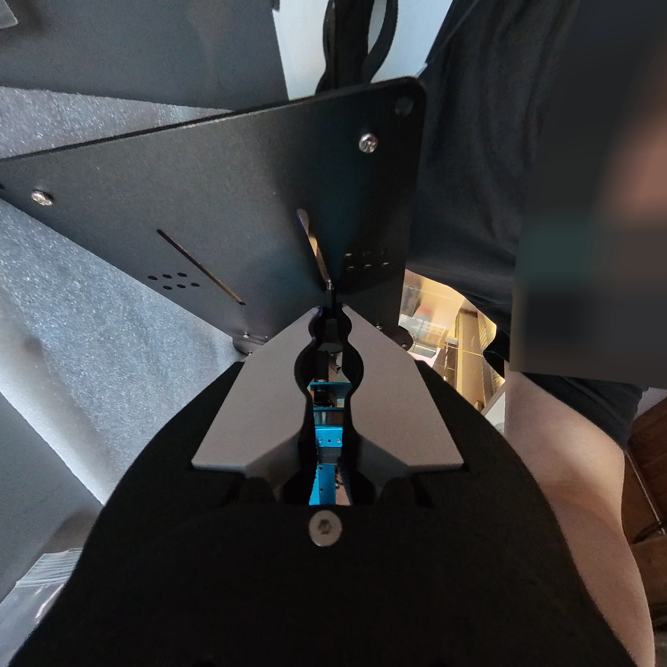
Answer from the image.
**Please report the distance between the lens and pixel (x=214, y=478). Reply in plain English.**
Pixel (x=214, y=478) sits about 6.2 cm away.

**Tell me the distance between the camera and pixel (x=208, y=459). Reply in plain English.**
Roughly 6.6 cm.

**I need to know which is nearer the camera, pixel (x=633, y=519) or pixel (x=227, y=72). Reply in plain English.**
Pixel (x=227, y=72) sits closer.

**Work out how far pixel (x=103, y=158) is from the camera's viewpoint. Reply in plain English.**
7.9 cm from the camera.

**Next, the distance between pixel (x=284, y=57) and pixel (x=103, y=158). Reply in plain English.**
9.8 cm

